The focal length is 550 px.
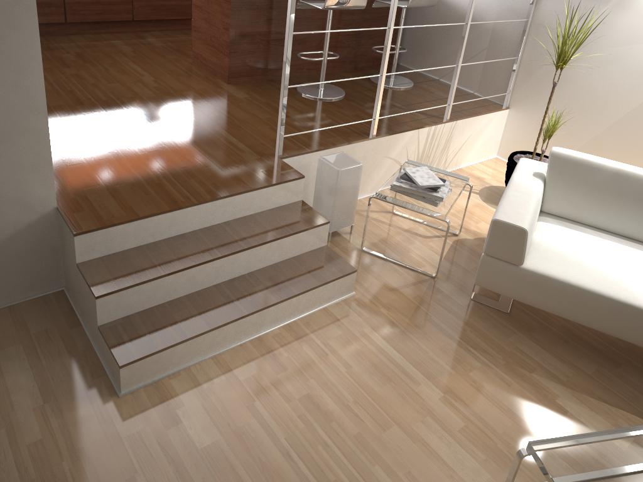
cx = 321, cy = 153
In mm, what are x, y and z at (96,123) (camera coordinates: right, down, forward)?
(-1367, -181, 3339)

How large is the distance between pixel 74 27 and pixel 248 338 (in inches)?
150

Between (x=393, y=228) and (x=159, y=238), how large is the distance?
1.52 meters

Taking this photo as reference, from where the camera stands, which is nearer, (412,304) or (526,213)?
(526,213)

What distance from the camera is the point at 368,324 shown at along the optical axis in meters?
2.65

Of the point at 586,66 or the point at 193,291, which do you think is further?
the point at 586,66

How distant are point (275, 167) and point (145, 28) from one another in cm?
313

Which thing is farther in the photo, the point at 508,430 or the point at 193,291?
the point at 193,291

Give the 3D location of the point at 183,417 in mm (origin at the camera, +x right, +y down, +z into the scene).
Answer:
(-523, 1000, 2076)

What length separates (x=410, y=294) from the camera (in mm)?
2896

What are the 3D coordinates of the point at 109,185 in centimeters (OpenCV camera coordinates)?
(-104, 16, 269)

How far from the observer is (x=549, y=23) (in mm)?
4157

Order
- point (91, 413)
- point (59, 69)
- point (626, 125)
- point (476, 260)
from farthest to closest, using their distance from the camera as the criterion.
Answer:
point (59, 69) → point (626, 125) → point (476, 260) → point (91, 413)

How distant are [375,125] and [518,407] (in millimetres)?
1871

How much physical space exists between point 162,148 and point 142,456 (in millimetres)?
1648

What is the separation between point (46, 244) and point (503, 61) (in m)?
3.60

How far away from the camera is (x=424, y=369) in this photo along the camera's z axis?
2433 millimetres

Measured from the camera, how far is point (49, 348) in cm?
230

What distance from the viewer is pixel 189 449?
1963 millimetres

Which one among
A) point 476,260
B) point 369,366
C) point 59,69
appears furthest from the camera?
point 59,69

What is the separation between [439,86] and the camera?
489cm

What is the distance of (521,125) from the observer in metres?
4.50

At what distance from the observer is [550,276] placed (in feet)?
8.32
